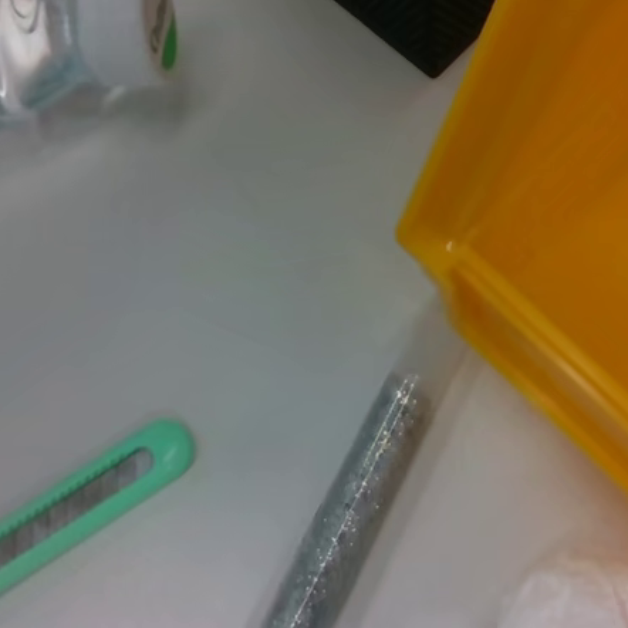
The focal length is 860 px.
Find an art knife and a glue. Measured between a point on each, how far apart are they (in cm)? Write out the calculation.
Art knife: at (49, 529), depth ≈ 22.7 cm
Glue: at (354, 506), depth ≈ 21.6 cm
Gap in the image plane ≈ 8.1 cm
Depth gap = 22.7 − 21.6 = 1.1 cm
Distance = √(gap in the image plane² + depth gap²) = √(8.1² + 1.1²) = 8.2 cm
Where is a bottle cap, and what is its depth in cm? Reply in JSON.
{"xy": [118, 17], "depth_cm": 22.2}
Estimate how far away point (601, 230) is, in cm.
23.5
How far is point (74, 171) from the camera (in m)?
0.260
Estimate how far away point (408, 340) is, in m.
0.233
